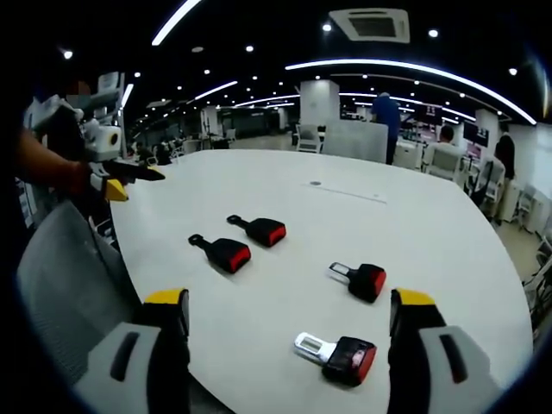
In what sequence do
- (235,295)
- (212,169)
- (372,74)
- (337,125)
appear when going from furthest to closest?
(372,74)
(337,125)
(212,169)
(235,295)

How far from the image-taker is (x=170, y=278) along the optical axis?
0.25 meters

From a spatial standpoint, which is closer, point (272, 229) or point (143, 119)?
point (272, 229)

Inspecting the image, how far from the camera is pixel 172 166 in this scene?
3.635ft

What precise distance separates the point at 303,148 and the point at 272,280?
10.401ft

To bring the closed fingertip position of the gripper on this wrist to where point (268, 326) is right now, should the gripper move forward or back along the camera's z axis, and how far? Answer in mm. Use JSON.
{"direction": "forward", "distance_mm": 64}

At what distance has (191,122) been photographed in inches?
218.77

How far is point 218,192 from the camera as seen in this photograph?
58.9cm

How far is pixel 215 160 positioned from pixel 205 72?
4878mm

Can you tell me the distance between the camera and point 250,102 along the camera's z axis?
5.79 metres

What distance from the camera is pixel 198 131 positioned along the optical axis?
18.968ft

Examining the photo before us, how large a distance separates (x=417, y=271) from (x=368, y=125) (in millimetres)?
1075

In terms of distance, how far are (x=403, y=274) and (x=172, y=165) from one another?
1.47m

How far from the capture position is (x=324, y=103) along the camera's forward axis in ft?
15.79

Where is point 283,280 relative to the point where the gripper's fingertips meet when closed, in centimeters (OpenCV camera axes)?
(-0.2, 4.1, 13.2)

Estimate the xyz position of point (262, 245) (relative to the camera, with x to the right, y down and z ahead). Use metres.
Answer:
(-0.036, 0.063, 0.335)

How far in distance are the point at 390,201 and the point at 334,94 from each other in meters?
5.88

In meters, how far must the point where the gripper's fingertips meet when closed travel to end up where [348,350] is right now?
0.09

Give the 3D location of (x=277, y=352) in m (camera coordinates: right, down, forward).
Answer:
(-0.005, 0.155, 0.157)

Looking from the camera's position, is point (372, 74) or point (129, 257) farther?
point (372, 74)

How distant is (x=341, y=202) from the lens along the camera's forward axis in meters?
0.49

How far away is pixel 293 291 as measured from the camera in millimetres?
238

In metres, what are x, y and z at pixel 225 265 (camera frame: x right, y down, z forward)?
(-0.088, 0.084, 0.266)

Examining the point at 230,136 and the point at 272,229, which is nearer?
the point at 272,229

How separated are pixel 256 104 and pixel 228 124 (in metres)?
1.28

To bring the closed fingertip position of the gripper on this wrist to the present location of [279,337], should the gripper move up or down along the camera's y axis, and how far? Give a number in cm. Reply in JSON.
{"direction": "down", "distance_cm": 8.5}

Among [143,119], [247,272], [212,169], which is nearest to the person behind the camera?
[247,272]
